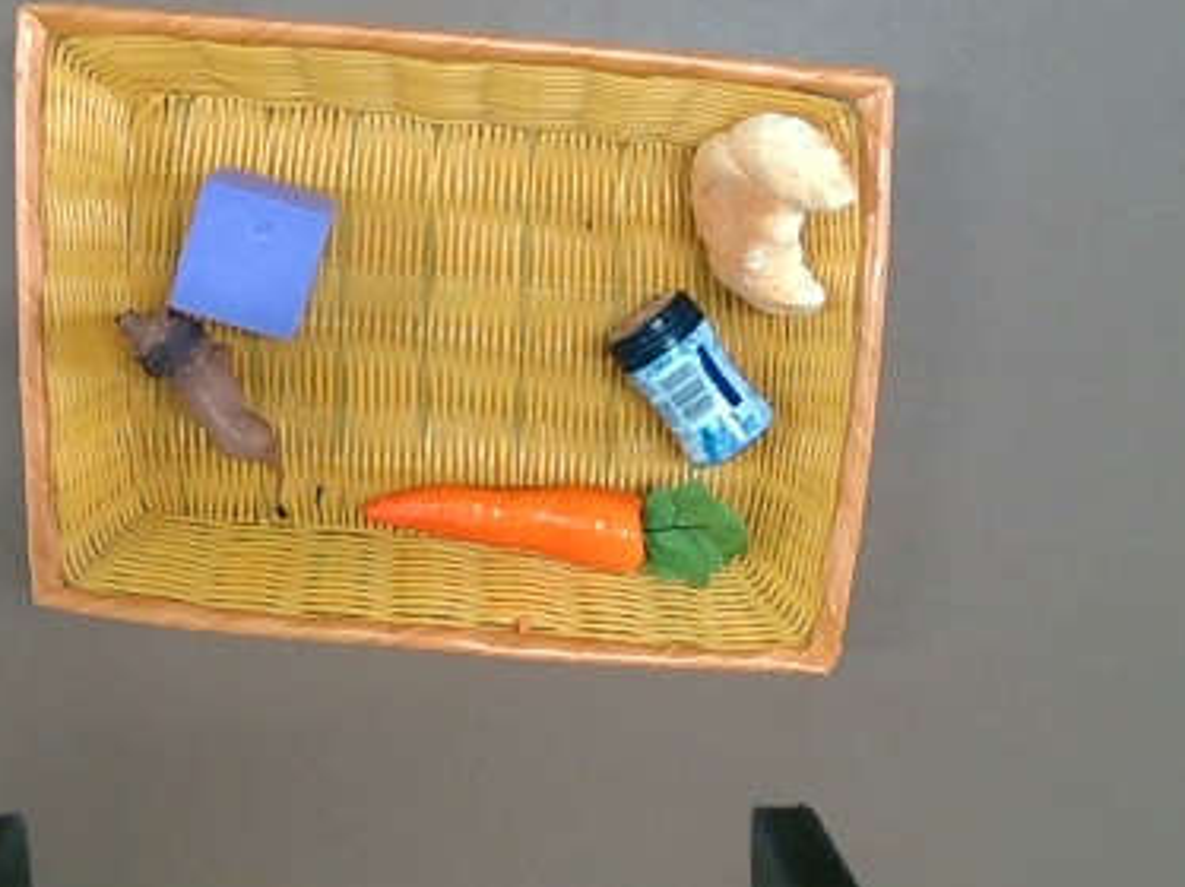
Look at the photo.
- the basket @ column 508, row 172 width (mm): 396
